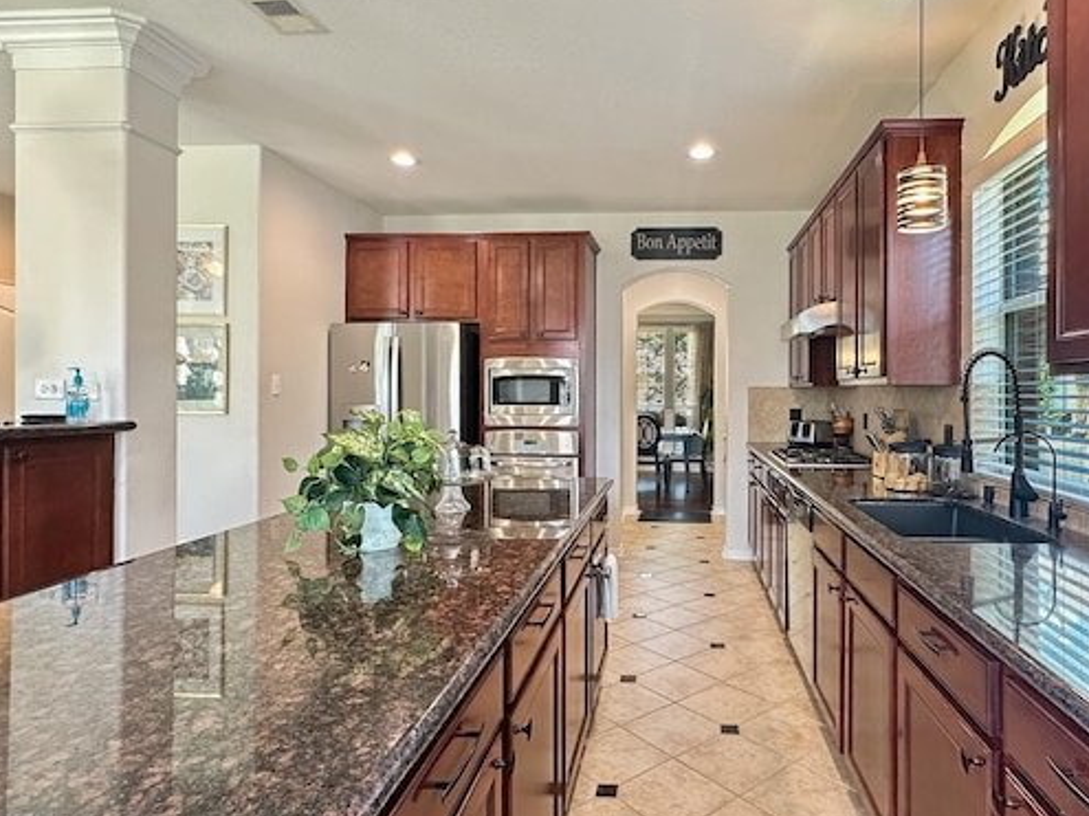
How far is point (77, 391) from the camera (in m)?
2.76
